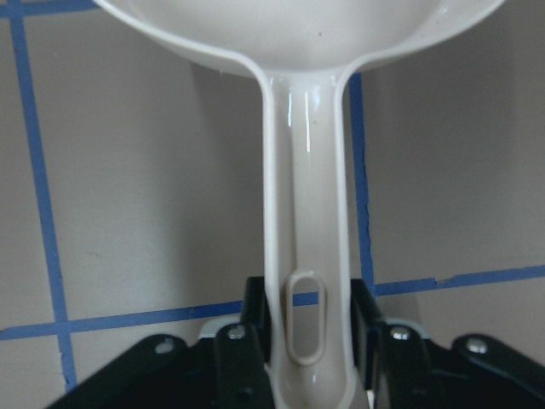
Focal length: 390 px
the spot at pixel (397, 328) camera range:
10.6 centimetres
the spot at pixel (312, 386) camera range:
15.1 centimetres
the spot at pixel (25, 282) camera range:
29.6 centimetres
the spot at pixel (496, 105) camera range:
31.4 centimetres
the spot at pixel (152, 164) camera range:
30.0 centimetres
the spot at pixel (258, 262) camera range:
30.5 centimetres
